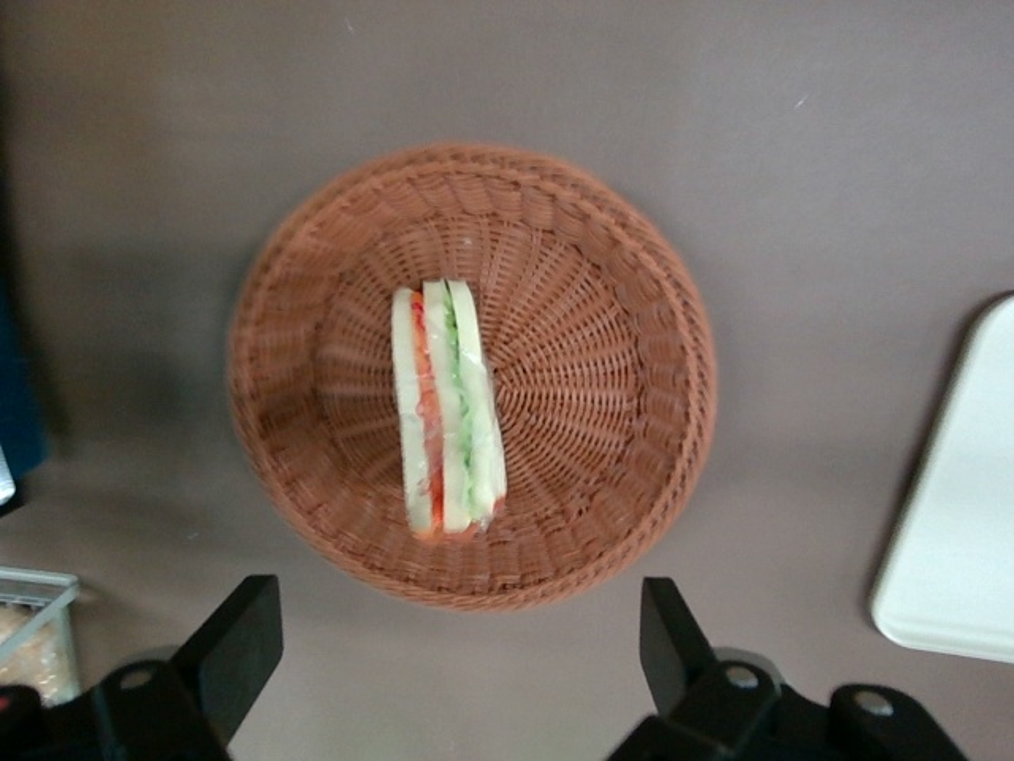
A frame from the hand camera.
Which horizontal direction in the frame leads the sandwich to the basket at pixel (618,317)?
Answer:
right
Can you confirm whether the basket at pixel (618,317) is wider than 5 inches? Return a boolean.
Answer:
true
